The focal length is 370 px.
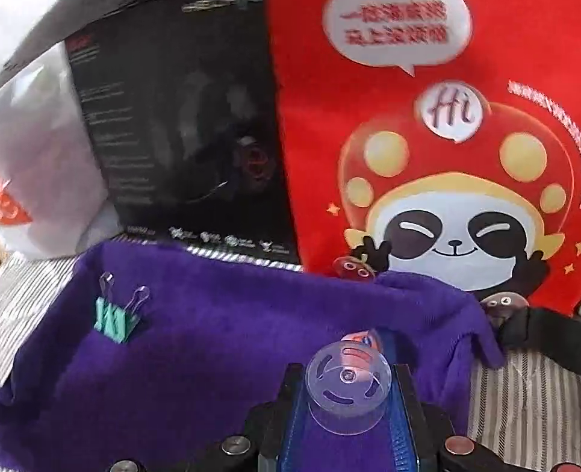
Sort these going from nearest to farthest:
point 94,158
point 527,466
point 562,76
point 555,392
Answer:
1. point 562,76
2. point 527,466
3. point 555,392
4. point 94,158

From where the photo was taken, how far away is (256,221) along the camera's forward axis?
30.5cm

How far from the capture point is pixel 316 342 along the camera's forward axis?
25.1 centimetres

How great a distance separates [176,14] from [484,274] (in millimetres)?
276

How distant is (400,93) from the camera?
184mm

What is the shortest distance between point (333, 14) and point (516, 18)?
93 mm

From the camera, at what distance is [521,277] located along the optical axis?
0.218 meters

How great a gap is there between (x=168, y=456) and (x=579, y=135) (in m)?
0.311

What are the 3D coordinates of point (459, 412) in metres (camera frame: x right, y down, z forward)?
(0.090, 0.095, 0.168)

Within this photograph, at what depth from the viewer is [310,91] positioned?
0.204 metres

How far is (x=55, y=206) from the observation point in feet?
1.082

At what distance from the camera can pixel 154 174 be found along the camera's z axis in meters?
0.313

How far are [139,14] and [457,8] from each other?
8.15 inches

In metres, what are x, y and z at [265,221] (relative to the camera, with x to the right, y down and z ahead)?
(-0.020, -0.012, 0.303)

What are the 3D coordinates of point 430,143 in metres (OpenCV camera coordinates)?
(0.076, -0.053, 0.192)

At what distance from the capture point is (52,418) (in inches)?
8.88

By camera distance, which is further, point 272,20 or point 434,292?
point 434,292

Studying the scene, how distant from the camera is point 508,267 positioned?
0.217 metres

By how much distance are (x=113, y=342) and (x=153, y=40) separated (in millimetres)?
235

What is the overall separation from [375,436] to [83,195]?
354 mm

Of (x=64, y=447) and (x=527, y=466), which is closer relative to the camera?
(x=527, y=466)

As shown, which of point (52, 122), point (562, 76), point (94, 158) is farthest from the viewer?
point (94, 158)

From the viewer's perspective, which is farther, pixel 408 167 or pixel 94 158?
pixel 94 158
